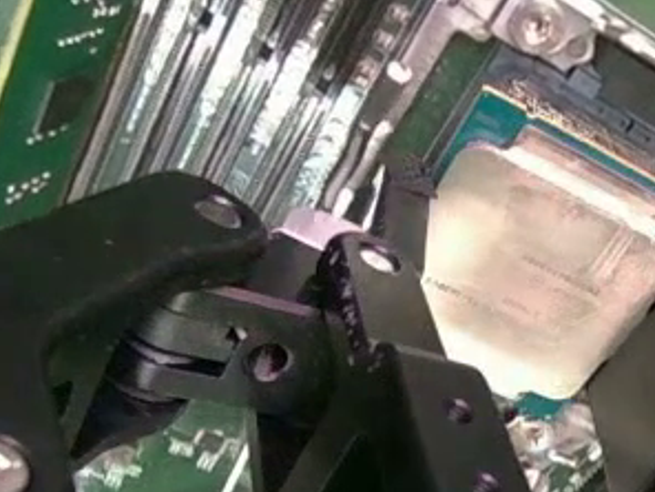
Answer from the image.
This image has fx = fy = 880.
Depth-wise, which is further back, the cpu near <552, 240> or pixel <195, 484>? Pixel <195, 484> is more distant.
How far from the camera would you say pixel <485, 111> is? It's roughly 14.1 centimeters from the lens.
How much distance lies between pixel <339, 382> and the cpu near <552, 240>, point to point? About 5.5 centimeters apart.
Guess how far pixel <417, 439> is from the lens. 7.8 centimeters, roughly.
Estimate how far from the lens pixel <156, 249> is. The camera is 9.7 centimeters from pixel <156, 249>.
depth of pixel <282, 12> About 14.5 centimeters from the camera.
